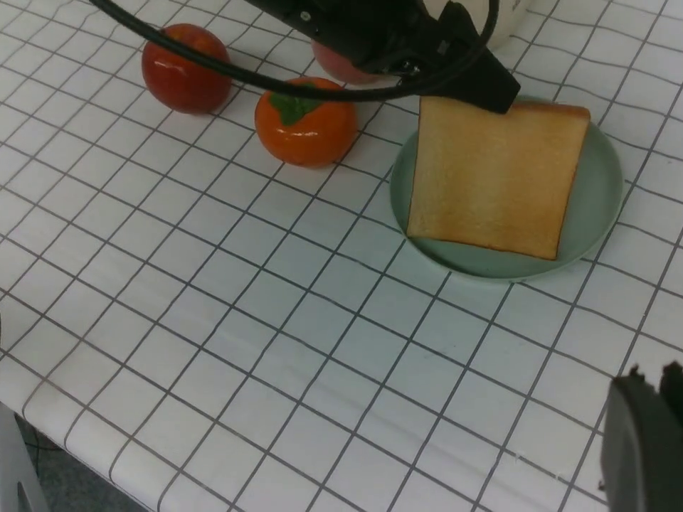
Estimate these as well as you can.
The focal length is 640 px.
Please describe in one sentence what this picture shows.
A black robotic arm reaches over a table with a white and black grid-patterned covering, on which there are a slice of bread on a green plate and several round, fruit-like items.
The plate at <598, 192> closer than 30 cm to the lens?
No
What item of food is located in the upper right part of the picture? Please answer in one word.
Bread
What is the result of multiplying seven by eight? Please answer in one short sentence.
Seven multiplied by eight is fifty-six.
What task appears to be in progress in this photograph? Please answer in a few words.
Handling food on a table
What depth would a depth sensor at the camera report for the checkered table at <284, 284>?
~53.5 cm
